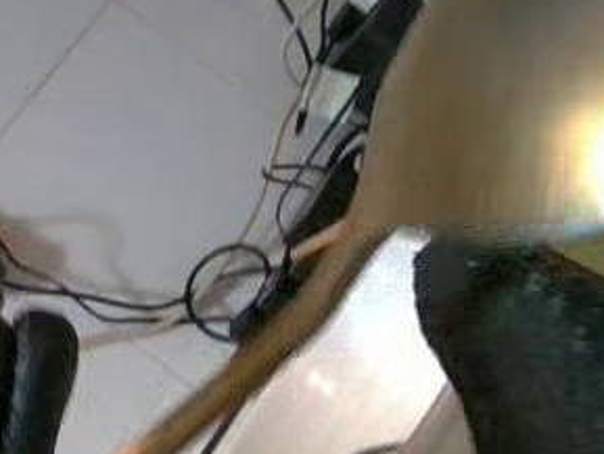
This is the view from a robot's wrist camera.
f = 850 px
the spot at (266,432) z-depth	13.4 inches.
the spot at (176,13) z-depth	33.9 inches.
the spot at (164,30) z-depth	33.6 inches.
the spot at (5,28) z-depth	32.1 inches.
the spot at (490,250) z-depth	3.8 inches.
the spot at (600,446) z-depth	2.8 inches.
